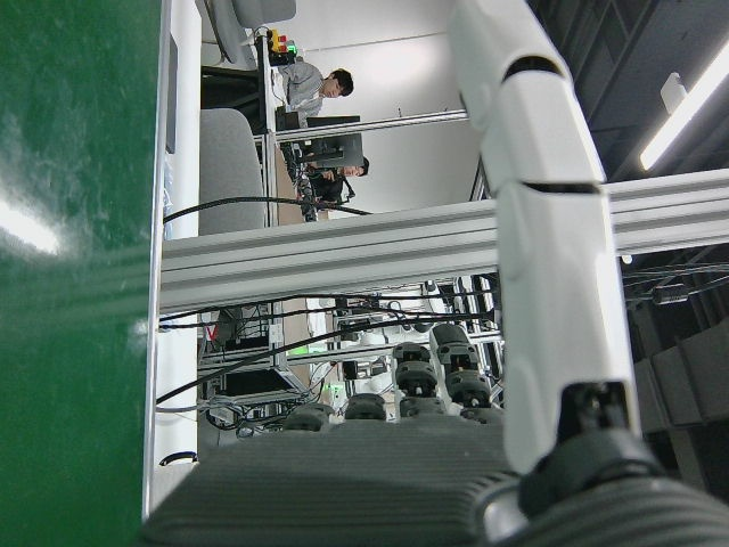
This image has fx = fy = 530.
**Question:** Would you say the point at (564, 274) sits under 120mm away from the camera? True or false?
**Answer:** true

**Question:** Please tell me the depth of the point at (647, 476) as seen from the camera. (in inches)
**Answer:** 2.5in

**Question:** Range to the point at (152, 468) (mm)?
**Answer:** 294mm

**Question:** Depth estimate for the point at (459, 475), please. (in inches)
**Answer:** 3.0in

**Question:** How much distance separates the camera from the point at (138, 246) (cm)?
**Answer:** 31.4cm

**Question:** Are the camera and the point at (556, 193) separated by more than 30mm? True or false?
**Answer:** true

